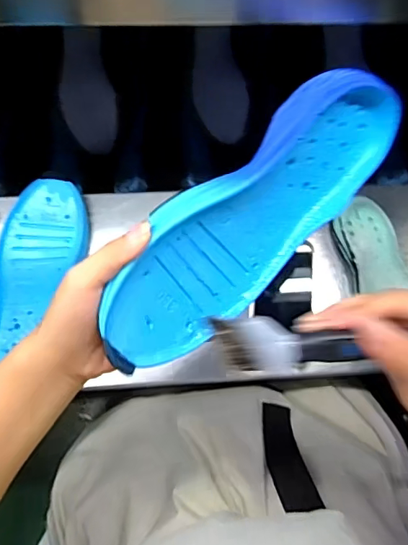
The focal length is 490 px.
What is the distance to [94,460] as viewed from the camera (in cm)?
57.4

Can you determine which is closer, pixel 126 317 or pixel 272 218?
pixel 126 317

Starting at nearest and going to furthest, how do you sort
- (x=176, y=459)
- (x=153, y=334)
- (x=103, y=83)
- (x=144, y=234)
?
1. (x=144, y=234)
2. (x=153, y=334)
3. (x=176, y=459)
4. (x=103, y=83)

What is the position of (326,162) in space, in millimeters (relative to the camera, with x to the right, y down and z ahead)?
(95, -86, 358)

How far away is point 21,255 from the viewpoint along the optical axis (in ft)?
1.965

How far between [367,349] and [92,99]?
0.559 metres

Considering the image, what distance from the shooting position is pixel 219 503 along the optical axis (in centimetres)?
43.0

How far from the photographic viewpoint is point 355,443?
0.532 meters

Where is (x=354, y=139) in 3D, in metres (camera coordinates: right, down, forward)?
(0.117, -0.105, 0.360)

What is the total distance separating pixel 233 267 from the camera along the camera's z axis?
36.1 cm

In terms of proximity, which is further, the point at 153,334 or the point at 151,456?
the point at 151,456

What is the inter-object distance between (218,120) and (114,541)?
51.2 centimetres

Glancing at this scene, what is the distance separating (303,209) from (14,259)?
37.7 cm

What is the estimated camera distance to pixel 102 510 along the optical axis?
508 millimetres

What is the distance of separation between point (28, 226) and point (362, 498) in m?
0.466

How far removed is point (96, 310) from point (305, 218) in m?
0.166

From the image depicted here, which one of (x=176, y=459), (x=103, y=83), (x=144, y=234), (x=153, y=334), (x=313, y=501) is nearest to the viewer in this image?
(x=144, y=234)

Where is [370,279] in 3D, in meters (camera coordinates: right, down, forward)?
(0.201, 0.005, 0.570)

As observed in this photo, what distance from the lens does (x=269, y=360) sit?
0.294 meters

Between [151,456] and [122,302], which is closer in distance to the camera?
[122,302]

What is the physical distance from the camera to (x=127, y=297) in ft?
1.053

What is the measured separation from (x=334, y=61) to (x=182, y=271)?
1.626 ft

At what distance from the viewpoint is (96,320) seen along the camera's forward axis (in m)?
0.316
